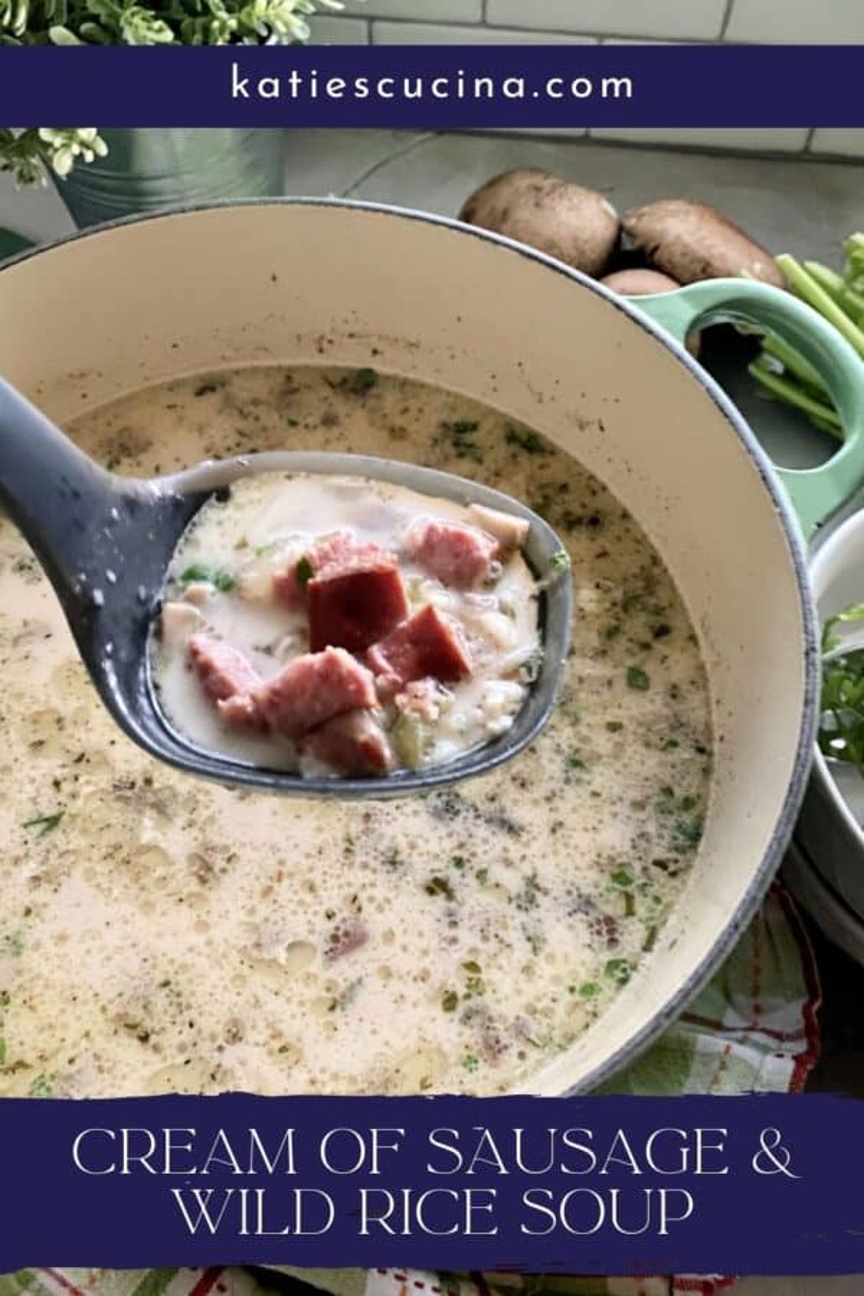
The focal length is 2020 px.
What distance is the whole mushroom cap at [547, 216] from the camera at, in centimeters?
Answer:
78.0
With the spot at [79, 897] as zero, what's the depth of the spot at [578, 48], in centimeters?
Answer:
19.4
How far from the camera would you say the brown mushroom at [697, 244] is, in centimeters?
Answer:
77.7
What distance is the spot at [208, 524] from the camera at, in centimeters?
Answer:
66.2
Could you tell me how far apart the whole mushroom cap at [547, 216] and the brown mushroom at [697, 244] really are, in centimeters?
Answer:
5.8
Now find how far the spot at [208, 524] is from the spot at [79, 897]. Answer in centimeters.
Answer:
12.7
dist the spot at [303, 222] to the spot at [578, 48], in centimeters?
Answer:
17.4
